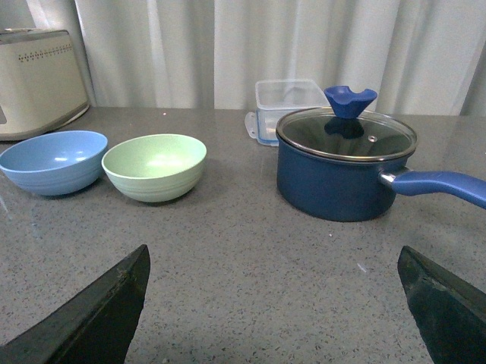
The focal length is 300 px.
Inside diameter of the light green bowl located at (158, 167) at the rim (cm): 12.5 centimetres
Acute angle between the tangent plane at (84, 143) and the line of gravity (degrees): 25 deg
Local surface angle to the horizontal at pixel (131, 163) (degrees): 64 deg
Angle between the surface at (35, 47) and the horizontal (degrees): 89 deg
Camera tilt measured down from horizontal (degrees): 30 deg
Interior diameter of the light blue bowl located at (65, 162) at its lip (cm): 12.8 centimetres
